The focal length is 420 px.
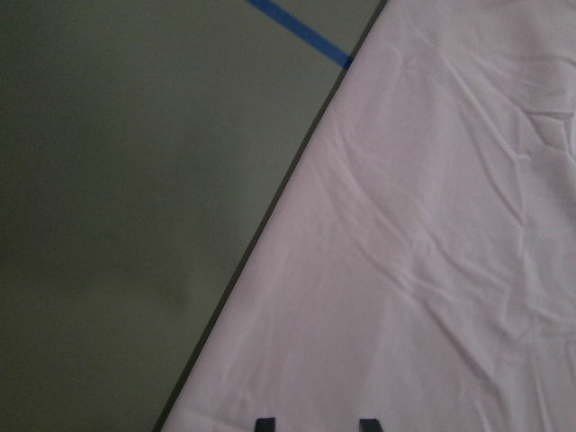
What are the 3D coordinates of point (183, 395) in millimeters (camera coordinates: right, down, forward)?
(-55, 93, 220)

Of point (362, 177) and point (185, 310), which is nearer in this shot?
point (185, 310)

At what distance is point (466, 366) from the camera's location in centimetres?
27.8

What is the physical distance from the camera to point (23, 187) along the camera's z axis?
0.670 ft

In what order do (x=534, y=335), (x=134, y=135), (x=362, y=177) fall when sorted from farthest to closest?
1. (x=534, y=335)
2. (x=362, y=177)
3. (x=134, y=135)

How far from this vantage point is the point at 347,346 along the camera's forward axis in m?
0.253

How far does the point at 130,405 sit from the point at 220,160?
0.137 meters

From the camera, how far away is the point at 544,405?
296 millimetres

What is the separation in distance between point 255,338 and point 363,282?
0.247 feet

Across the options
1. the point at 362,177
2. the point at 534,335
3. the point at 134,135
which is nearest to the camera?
the point at 134,135

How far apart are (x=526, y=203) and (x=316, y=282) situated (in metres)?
0.177

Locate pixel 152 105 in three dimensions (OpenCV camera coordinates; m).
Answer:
(-0.074, -0.062, 0.228)

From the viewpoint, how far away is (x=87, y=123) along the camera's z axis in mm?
217

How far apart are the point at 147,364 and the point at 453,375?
0.192 metres

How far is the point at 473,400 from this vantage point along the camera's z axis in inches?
10.91

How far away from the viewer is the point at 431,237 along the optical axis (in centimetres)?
27.9

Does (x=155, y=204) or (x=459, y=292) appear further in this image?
(x=459, y=292)

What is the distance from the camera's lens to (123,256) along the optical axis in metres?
0.216

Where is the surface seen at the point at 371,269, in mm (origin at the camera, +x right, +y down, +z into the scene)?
(52, 32, 263)

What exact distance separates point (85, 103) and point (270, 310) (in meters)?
0.149

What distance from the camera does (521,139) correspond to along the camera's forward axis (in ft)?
1.033

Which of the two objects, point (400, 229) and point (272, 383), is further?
point (400, 229)

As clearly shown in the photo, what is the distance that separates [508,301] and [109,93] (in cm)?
28.9
